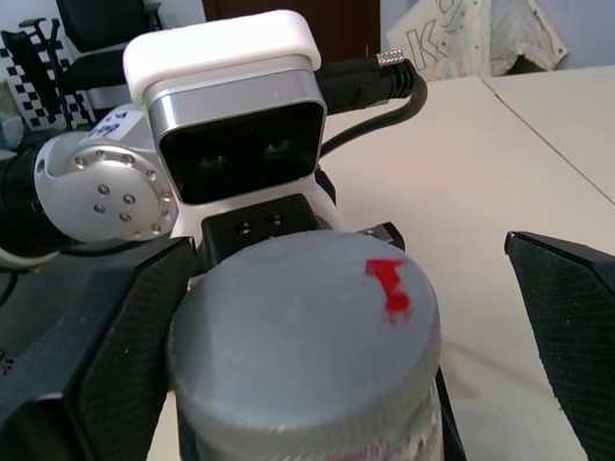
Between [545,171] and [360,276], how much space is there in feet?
1.501

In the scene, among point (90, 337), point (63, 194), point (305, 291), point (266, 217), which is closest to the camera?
point (90, 337)

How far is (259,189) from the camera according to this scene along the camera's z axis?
0.487ft

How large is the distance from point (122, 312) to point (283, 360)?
2.6 centimetres

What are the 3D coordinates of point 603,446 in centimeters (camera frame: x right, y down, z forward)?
(4.5, 3.3, 7.0)

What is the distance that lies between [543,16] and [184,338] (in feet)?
4.203

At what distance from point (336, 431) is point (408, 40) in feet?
4.642

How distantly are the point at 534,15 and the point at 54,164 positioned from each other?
1.176m

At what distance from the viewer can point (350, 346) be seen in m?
0.075

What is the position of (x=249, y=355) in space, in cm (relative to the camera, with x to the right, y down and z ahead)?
(-0.9, 2.1, 7.7)

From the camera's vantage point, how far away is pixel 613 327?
0.067 m

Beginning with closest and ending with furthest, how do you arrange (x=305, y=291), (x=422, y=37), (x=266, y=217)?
(x=305, y=291) → (x=266, y=217) → (x=422, y=37)

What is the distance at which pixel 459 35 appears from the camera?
118.0cm

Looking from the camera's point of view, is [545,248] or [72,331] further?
[545,248]

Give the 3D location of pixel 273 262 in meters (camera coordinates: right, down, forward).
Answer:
(-0.007, 0.006, 0.093)

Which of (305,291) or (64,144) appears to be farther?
(64,144)

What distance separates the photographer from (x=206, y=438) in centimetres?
7.6

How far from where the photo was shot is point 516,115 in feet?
1.905

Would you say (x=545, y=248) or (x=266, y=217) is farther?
(x=266, y=217)

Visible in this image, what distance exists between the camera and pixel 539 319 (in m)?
0.088

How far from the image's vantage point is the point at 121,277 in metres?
0.072

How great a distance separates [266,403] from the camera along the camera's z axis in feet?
0.232
